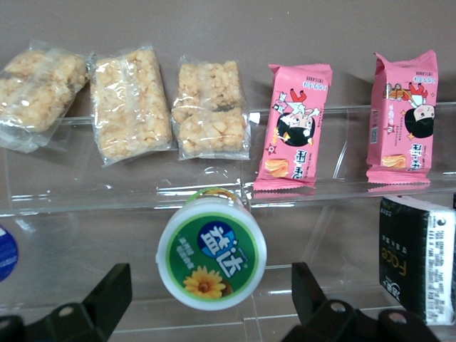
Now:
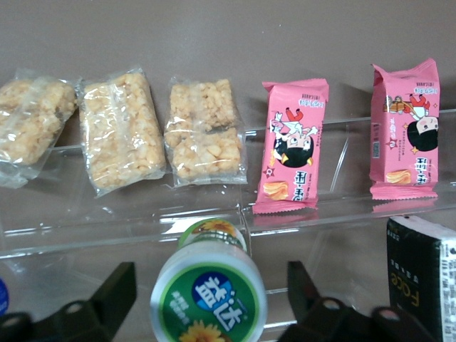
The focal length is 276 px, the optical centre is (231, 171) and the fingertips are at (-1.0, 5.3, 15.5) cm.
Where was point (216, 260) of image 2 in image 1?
[221, 211]
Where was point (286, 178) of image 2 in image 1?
[287, 156]
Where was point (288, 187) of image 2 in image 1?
[288, 165]
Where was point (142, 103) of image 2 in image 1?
[151, 79]
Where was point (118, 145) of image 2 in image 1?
[127, 118]
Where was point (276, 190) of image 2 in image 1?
[277, 167]
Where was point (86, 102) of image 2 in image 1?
[97, 76]
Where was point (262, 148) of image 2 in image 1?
[265, 129]
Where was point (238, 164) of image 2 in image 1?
[241, 140]
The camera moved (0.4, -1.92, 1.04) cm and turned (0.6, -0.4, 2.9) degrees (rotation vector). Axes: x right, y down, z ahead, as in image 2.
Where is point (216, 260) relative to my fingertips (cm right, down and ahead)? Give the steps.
Same point in image 1: (221, 211)
Lens distortion: small
Without the rotation = (221, 211) rotated by (-0.6, 0.4, -2.9) degrees = (225, 214)
Shift in y = 214 − 260 = -46 px
Pixels from centre = 214 − 171 = 43 px
Depth = (focal length × move down − pixels from centre × move ahead) ÷ shift = (276 × (-1.92) − 43 × 1.04) ÷ (-46) = (-529.92 − 44.72) ÷ (-46) = -574.64 ÷ (-46) = 12.5 cm
Right of the camera = (x − centre x) × depth ÷ focal length = (216 − 231) × 12.5 ÷ 276 = -0.7 cm
Down from the camera = (y − centre y) × depth ÷ focal length = (260 − 171) × 12.5 ÷ 276 = 4.0 cm
From the fingertips = (right, down, depth) − fingertips = (-0.7, 4.0, 12.5) − (-1.0, 5.3, 15.5) = (0.3, -1.3, -3.0) cm
Between the fingers? maybe
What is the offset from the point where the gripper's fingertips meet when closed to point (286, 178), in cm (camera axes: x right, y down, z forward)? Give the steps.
Same point in image 1: (287, 156)
Lens distortion: small
Without the rotation = (287, 156) rotated by (-0.6, 0.4, -2.9) degrees = (288, 156)
Shift in y = 156 − 178 = -22 px
Pixels from centre = 156 − 171 = -15 px
Depth = (focal length × move down − pixels from centre × move ahead) ÷ shift = (276 × (-1.92) − (-15) × 1.04) ÷ (-22) = (-529.92 − (-15.6)) ÷ (-22) = -514.32 ÷ (-22) = 23.4 cm
Right of the camera = (x − centre x) × depth ÷ focal length = (286 − 231) × 23.4 ÷ 276 = 4.7 cm
Down from the camera = (y − centre y) × depth ÷ focal length = (178 − 171) × 23.4 ÷ 276 = 0.6 cm
From the fingertips = (right, down, depth) − fingertips = (4.7, 0.6, 23.4) − (-1.0, 5.3, 15.5) = (5.7, -4.7, 7.9) cm
Between the fingers? no
